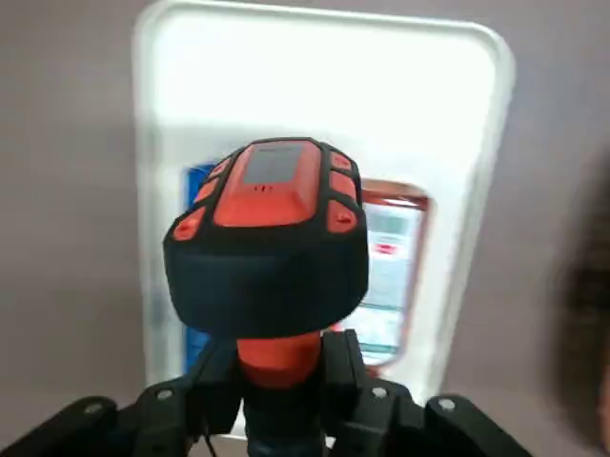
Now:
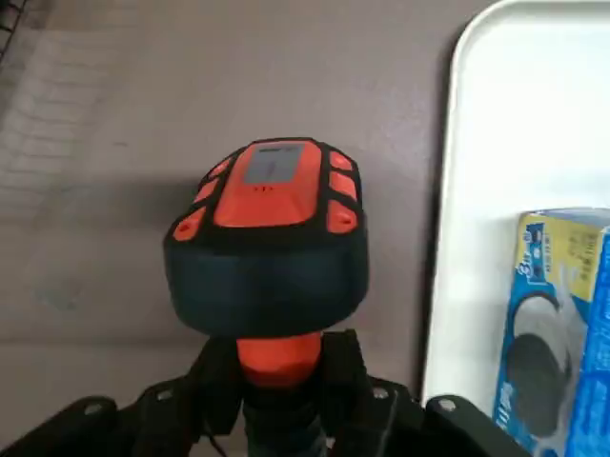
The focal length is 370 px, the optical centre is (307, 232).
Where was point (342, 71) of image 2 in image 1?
[44, 40]
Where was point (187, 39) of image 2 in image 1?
out of view
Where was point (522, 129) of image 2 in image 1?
[178, 91]
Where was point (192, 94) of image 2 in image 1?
out of view
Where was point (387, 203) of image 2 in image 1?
[92, 144]
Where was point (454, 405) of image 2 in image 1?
on the gripper
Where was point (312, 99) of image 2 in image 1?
[26, 61]
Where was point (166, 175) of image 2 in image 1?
out of view
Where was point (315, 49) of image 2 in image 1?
[20, 21]
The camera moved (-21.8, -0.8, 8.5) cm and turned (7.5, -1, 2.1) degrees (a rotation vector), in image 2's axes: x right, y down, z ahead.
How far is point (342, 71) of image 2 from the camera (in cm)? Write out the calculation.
Same point in image 1: (44, 40)
Lens distortion: small
Without the rotation = (44, 40) rotated by (-7.5, 1, -2.1) degrees = (62, 108)
Shift in x = 62 - 342 = -280 px
Pixels from centre = 62 - 307 = -245 px
Depth = (focal length * move right - pixels from centre * move ahead) / shift = (370 * (-21.8) - (-245) * 8.5) / (-280) = (-8066 - (-2082.5)) / (-280) = -5983.5 / (-280) = 21.4 cm
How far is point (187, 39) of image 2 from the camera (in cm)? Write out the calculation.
Same point in image 1: out of view, so can't triangulate
Depth: about 21.5 cm
